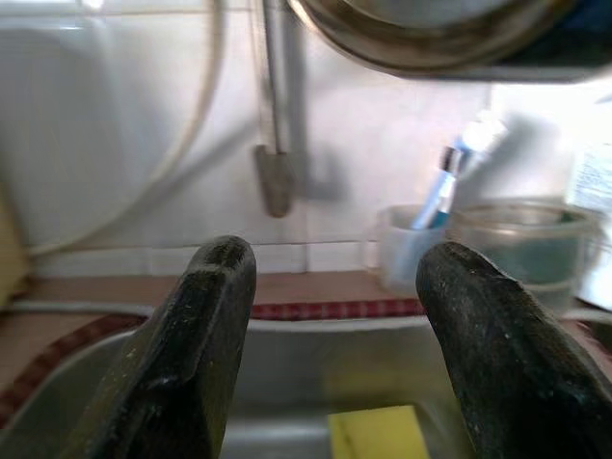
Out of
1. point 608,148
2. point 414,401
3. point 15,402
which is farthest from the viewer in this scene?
point 414,401

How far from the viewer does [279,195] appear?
352 mm

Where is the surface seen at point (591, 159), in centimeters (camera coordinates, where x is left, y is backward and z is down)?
(-26.8, -35.7, -6.6)

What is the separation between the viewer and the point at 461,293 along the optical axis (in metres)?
0.082

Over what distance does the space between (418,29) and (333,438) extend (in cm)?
39.3

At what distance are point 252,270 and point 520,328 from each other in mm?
63

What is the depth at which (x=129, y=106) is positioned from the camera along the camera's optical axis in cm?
38.3

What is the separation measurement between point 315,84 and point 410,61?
93 millimetres

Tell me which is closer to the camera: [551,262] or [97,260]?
[551,262]

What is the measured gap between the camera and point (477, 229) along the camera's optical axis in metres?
0.340

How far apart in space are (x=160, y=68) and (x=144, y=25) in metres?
0.039

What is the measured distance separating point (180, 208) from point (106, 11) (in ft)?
0.648

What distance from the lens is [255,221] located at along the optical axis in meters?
0.436

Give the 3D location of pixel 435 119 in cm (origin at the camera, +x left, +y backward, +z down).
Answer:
(-13.4, -39.6, -11.4)

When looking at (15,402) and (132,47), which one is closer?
(15,402)

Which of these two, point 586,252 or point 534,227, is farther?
point 586,252

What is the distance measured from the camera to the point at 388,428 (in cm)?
40.3

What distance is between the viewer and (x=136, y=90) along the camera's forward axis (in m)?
0.377

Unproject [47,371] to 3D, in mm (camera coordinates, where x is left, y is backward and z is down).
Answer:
(224, -334, 123)

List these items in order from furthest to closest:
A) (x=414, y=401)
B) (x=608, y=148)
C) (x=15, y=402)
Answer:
(x=414, y=401) > (x=608, y=148) > (x=15, y=402)

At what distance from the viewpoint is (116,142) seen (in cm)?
39.5

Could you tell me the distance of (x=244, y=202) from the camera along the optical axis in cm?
42.6

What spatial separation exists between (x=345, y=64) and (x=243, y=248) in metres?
0.327
